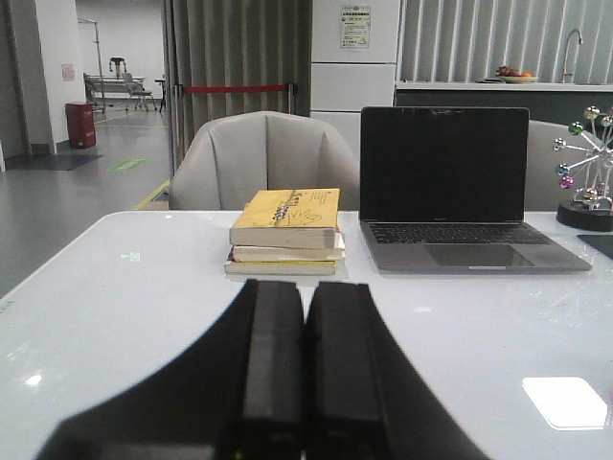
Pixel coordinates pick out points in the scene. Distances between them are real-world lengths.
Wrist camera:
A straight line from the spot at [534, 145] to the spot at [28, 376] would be 111.1cm long.
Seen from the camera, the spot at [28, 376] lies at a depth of 44.5cm.
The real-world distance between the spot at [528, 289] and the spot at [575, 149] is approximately 41.5cm.
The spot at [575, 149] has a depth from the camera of 90.2cm.
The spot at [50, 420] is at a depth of 38.8cm.
